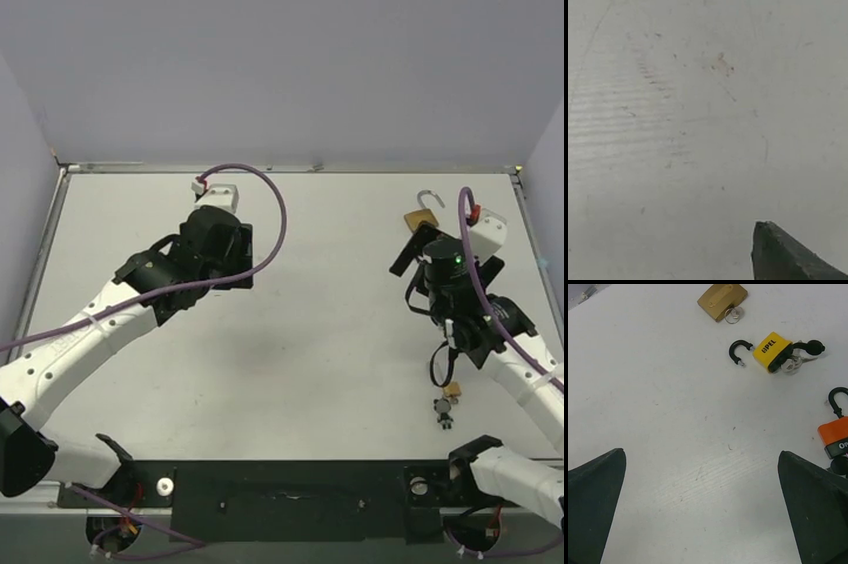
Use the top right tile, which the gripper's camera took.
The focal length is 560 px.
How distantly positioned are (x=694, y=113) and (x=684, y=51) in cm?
4.1

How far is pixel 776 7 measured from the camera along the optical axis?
1.248 feet

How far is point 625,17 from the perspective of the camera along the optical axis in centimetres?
36.2

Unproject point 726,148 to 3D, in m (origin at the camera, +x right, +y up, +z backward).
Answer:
(0.011, -0.006, -0.369)

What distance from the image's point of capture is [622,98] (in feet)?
1.177

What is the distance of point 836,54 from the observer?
386 millimetres

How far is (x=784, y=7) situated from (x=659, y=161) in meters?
0.133

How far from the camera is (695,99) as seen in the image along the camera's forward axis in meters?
0.367

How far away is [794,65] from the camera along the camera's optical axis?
0.381m

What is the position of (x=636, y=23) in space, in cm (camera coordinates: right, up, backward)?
(-4.7, 7.5, -36.3)

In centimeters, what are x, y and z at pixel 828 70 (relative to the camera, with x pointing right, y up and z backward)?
(8.0, 4.7, -38.5)

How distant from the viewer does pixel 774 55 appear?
0.378m

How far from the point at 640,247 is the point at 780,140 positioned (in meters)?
0.116

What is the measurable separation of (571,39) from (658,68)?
0.059 metres

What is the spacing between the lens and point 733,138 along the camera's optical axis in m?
0.370

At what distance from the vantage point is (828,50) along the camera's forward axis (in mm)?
385

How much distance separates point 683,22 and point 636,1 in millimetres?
33
